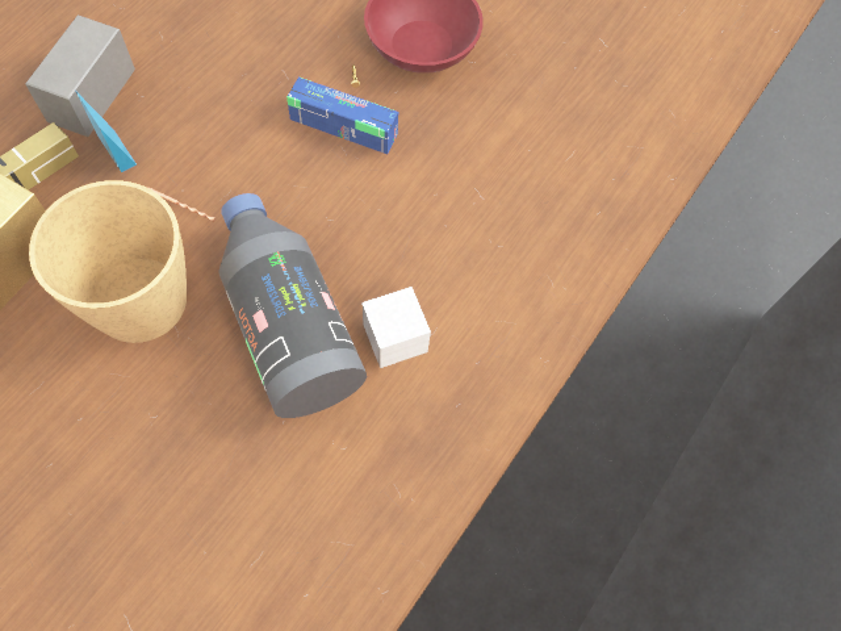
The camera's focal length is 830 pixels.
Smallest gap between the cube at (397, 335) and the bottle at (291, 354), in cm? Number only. 1.5
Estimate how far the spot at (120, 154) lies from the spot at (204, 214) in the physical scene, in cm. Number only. 7.9
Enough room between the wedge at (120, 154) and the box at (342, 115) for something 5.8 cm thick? Yes.
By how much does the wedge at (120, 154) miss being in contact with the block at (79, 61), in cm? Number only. 0.7
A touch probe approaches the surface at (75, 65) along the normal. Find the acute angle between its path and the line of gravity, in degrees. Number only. 0
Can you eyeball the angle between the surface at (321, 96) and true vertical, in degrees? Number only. 90
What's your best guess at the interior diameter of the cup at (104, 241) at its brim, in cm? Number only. 8.6
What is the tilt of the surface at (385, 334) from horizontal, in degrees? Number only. 0
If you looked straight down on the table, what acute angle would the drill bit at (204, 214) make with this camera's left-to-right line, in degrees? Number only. 26
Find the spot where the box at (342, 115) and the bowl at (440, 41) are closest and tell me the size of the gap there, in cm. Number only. 4.5
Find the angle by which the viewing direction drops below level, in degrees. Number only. 65
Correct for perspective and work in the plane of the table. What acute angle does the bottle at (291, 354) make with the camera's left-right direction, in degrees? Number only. 65
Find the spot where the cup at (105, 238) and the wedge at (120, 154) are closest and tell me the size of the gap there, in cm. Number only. 7.1
